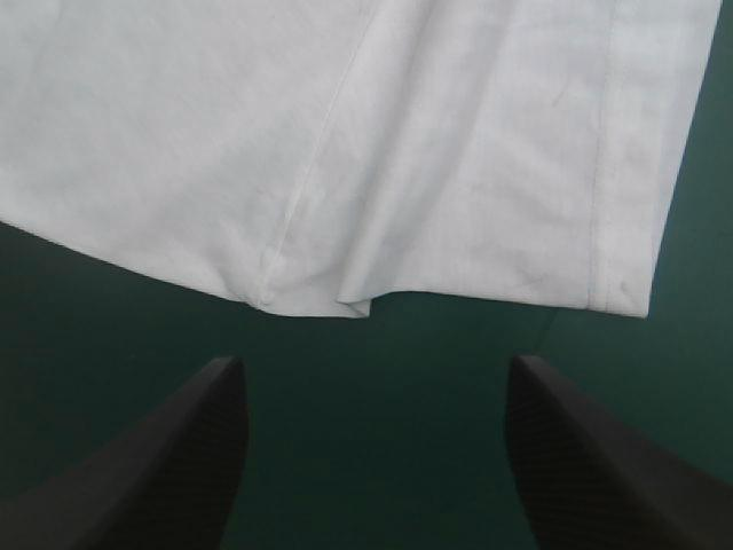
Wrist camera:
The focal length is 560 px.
Question: Tell me the distance from the camera to pixel (75, 435).
Answer: Looking through the camera, pixel (75, 435) is about 26.8 cm away.

Question: how far between pixel (75, 435) and pixel (527, 45)
Answer: The straight-line distance between pixel (75, 435) and pixel (527, 45) is 26.1 cm.

Question: How far away from the viewer does the T-shirt located at (345, 150) sit?
Answer: Looking through the camera, the T-shirt located at (345, 150) is about 22.6 cm away.

Question: I want the depth gap: how far behind pixel (134, 512) is pixel (220, 460)?
Answer: The difference in camera distance, pixel (220, 460) minus pixel (134, 512), is 3.5 cm.

Question: The T-shirt located at (345, 150) is how far from pixel (266, 461)?
Answer: A straight line from pixel (266, 461) to the T-shirt located at (345, 150) would be 14.1 cm long.

Question: How far back from the lens is pixel (213, 518)?
Answer: In camera coordinates, pixel (213, 518) has a depth of 10.2 cm.

Question: Depth to pixel (332, 455), please.
Answer: In camera coordinates, pixel (332, 455) has a depth of 24.8 cm.

